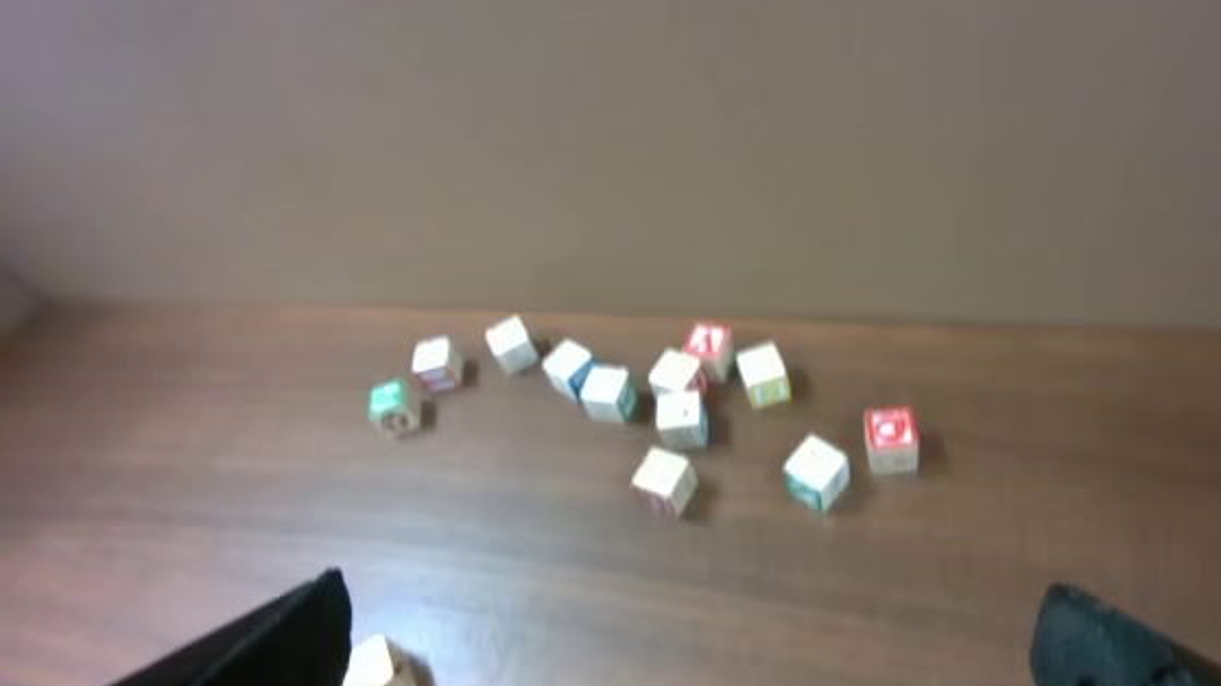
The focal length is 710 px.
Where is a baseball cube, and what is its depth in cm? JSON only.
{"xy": [818, 466], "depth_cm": 44.4}
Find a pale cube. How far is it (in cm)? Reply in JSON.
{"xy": [507, 335], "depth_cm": 58.2}
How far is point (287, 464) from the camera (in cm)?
58.3
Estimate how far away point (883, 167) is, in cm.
44.6
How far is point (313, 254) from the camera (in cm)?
65.5
